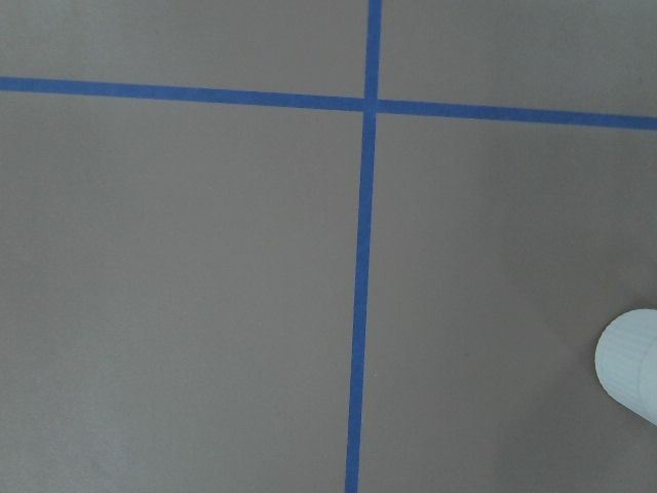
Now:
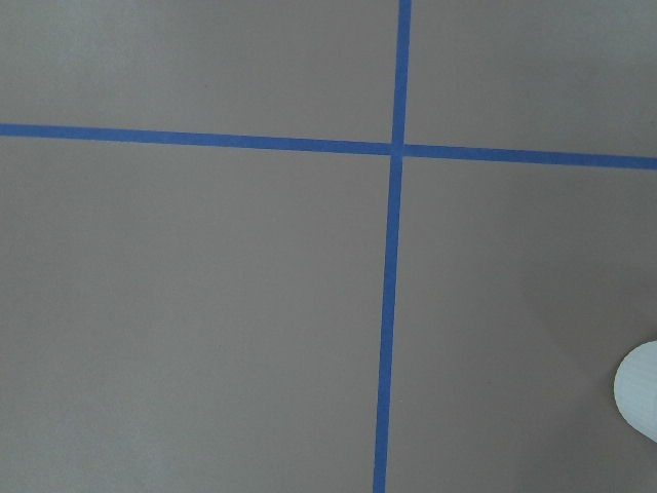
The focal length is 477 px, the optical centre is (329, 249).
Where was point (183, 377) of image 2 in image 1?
[139, 355]
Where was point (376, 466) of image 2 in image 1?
[348, 444]
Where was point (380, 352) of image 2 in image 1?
[352, 325]
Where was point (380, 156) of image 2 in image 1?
[352, 112]
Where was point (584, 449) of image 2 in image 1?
[564, 421]
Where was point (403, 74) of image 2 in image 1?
[377, 21]
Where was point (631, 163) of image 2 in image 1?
[618, 122]
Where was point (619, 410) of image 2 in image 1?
[600, 381]
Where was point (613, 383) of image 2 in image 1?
[594, 353]
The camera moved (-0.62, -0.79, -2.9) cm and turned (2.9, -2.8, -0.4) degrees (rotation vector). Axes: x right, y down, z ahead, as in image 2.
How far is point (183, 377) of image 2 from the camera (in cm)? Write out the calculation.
Match in image 1: (139, 355)
Lens distortion: small
With the camera's turn undone = (139, 355) rotated by (-2.9, 2.8, 0.4) degrees = (163, 377)
Shift in x = 163 - 183 = -20 px
Pixels from centre = 163 - 329 = -166 px
Depth = (focal length × move right - pixels from centre × move ahead) / shift = (477 × (-0.62) - (-166) × (-2.9)) / (-20) = (-295.74 - 481.4) / (-20) = -777.14 / (-20) = 38.9 cm
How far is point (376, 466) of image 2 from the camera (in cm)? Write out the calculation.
Match in image 1: (348, 444)
Lens distortion: small
With the camera's turn undone = (348, 444) rotated by (-2.9, 2.8, 0.4) degrees = (371, 474)
Shift in y = 474 - 466 = 8 px, too small to triangulate
Estimated depth ≈ 37.9 cm
